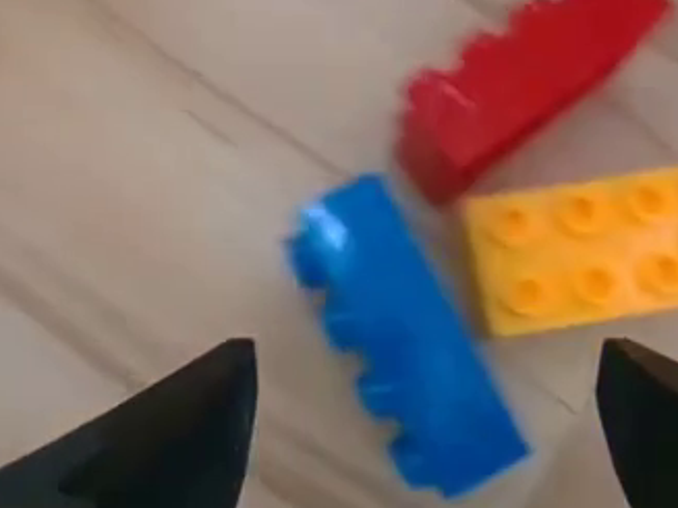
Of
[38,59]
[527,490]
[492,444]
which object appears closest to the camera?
[492,444]

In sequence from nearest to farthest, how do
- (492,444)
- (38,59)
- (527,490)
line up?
(492,444) → (527,490) → (38,59)

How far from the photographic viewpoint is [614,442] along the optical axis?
10.0cm

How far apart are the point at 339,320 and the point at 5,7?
0.413ft

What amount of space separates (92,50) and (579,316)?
14.1 cm

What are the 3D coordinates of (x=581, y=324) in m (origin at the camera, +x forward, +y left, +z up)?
(0.167, -0.061, -0.018)

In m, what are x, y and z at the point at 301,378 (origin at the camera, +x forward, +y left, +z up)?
(0.163, 0.009, -0.030)

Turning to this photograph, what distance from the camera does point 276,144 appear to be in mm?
176

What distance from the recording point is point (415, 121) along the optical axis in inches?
6.08

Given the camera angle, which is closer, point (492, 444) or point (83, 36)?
point (492, 444)

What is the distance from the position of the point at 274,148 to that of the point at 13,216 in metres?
0.067

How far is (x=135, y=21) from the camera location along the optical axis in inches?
7.18

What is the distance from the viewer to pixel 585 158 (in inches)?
6.92

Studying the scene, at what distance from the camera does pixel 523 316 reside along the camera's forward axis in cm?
15.0

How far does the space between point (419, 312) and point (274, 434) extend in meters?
0.049

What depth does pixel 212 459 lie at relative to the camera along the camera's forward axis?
0.084m

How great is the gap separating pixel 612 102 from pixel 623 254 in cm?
5.0

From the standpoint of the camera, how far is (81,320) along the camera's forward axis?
16.6 centimetres

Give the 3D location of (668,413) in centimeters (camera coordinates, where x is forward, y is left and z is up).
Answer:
(8.4, -4.2, -2.0)

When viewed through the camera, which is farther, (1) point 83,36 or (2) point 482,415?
(1) point 83,36

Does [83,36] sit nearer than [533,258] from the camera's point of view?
No

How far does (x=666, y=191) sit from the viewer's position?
15.2cm

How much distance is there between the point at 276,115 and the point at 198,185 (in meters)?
0.028
